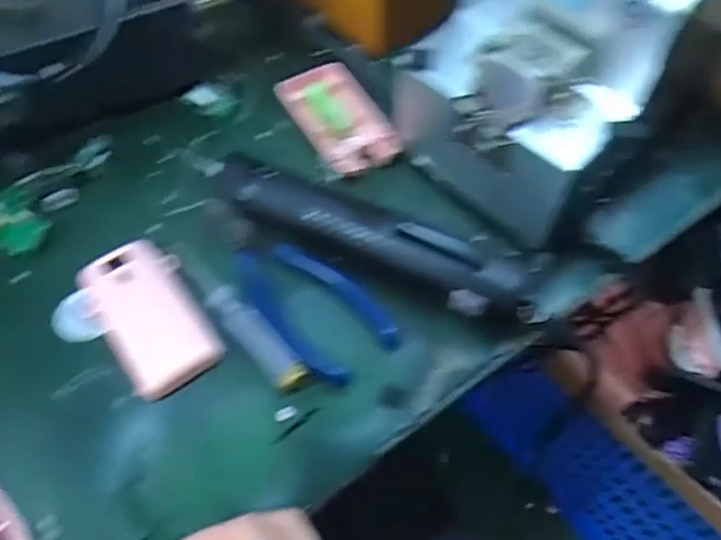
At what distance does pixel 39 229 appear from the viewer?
37.5cm

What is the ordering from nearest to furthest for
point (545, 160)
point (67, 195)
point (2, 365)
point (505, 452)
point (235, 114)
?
point (545, 160) → point (2, 365) → point (67, 195) → point (235, 114) → point (505, 452)

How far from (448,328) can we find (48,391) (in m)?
0.223

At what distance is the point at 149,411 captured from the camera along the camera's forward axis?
32.5 cm

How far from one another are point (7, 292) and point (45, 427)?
8.8cm

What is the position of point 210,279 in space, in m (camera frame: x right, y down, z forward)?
(-0.088, 0.005, 0.354)

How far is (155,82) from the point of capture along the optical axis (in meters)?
0.432

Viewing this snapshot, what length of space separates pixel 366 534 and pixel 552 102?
821 mm

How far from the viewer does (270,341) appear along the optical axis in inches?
13.27

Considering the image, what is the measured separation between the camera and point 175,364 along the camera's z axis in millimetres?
326

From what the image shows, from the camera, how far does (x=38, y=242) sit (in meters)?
0.371

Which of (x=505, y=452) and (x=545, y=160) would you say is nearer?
(x=545, y=160)

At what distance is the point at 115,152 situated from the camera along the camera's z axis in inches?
15.87

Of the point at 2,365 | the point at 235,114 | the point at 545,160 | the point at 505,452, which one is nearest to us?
the point at 545,160

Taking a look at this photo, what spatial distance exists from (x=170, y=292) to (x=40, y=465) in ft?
0.360

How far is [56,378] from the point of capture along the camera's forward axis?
0.333m

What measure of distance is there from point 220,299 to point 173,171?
4.35 inches

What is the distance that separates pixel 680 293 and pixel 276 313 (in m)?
0.522

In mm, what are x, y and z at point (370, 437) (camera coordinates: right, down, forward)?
(5, 90, 317)

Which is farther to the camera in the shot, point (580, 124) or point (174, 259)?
point (174, 259)

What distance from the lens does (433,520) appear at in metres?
0.963

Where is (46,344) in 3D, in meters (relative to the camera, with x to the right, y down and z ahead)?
(-0.178, 0.043, 0.345)

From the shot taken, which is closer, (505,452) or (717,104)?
(717,104)
